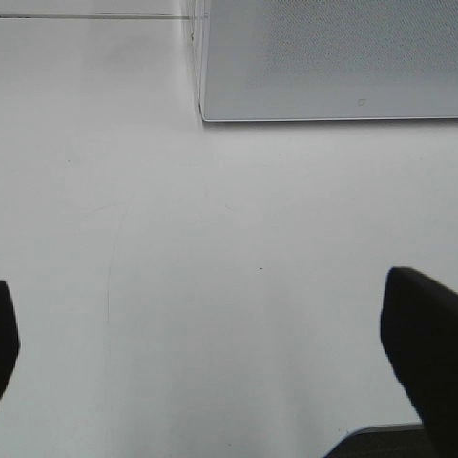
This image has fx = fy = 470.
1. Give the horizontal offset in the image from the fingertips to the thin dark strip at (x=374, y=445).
4.7 in to the right or so.
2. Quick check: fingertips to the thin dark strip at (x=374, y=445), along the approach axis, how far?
5.5 in ahead.
